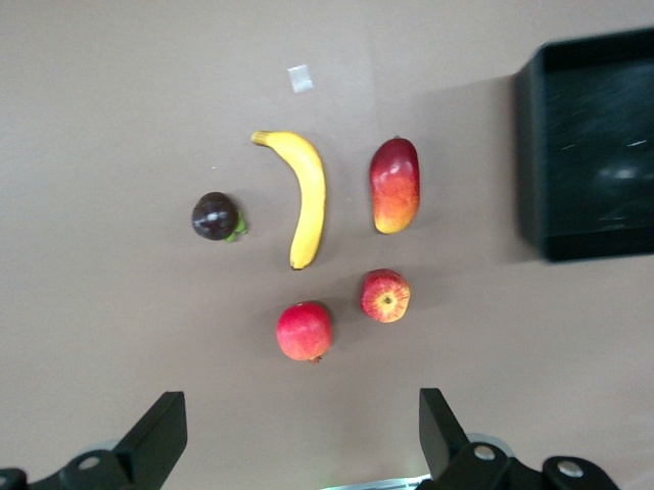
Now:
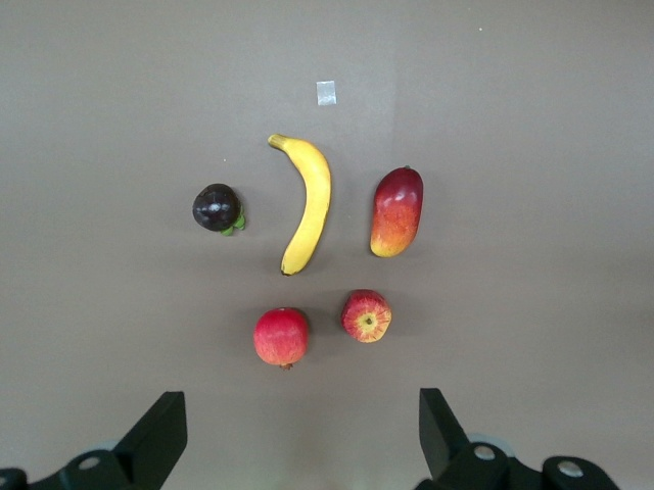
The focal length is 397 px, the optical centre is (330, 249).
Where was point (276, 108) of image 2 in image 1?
[253, 105]
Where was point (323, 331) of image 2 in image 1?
[345, 318]
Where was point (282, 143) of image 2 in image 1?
[266, 139]
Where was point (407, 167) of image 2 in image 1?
[397, 138]
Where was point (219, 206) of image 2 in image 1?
[216, 215]
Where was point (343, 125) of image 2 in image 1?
[324, 107]
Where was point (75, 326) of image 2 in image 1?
[105, 356]
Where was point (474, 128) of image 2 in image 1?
[459, 82]
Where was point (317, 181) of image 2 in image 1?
[308, 170]
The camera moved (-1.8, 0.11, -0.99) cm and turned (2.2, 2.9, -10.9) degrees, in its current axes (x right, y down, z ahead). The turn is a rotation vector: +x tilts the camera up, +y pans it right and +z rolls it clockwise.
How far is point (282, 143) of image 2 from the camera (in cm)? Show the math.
Match in image 1: (266, 139)
Lens distortion: small
With the camera's turn undone = (266, 139) rotated by (-2.2, -2.9, 10.9) degrees = (267, 142)
Shift in x = 267 - 282 = -15 px
Pixels from centre = 267 - 330 = -63 px
Depth = (focal length · move right - pixels from centre · move ahead) / shift = (397 · (-1.8) - (-63) · (-0.99)) / (-15) = (-714.6 - 62.37) / (-15) = -776.97 / (-15) = 51.8 cm
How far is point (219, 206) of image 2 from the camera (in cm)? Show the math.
Match in image 1: (216, 215)
Lens distortion: small
With the camera's turn undone = (216, 215) rotated by (-2.2, -2.9, 10.9) degrees = (202, 207)
Shift in x = 202 - 219 = -17 px
Pixels from centre = 202 - 330 = -128 px
Depth = (focal length · move right - pixels from centre · move ahead) / shift = (397 · (-1.8) - (-128) · (-0.99)) / (-17) = (-714.6 - 126.72) / (-17) = -841.32 / (-17) = 49.5 cm
